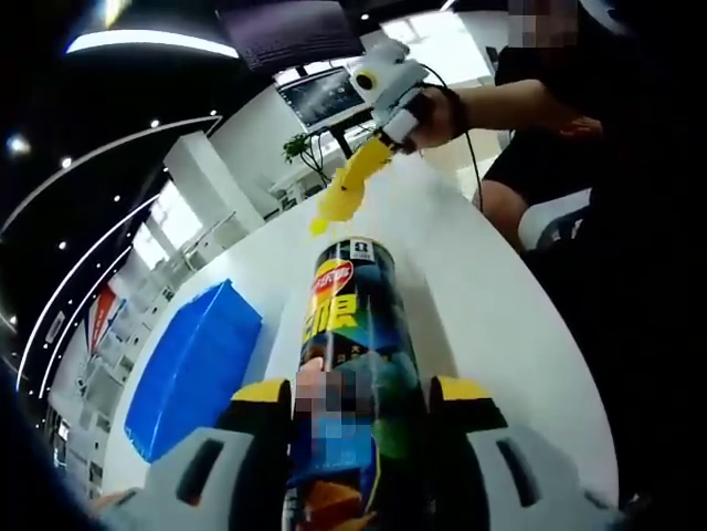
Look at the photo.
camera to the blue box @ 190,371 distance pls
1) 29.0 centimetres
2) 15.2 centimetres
2
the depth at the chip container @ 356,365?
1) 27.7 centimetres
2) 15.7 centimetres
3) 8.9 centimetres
3
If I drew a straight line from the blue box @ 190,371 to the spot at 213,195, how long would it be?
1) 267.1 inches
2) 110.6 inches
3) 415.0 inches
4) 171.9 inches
4
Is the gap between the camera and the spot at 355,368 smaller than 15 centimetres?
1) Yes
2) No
1
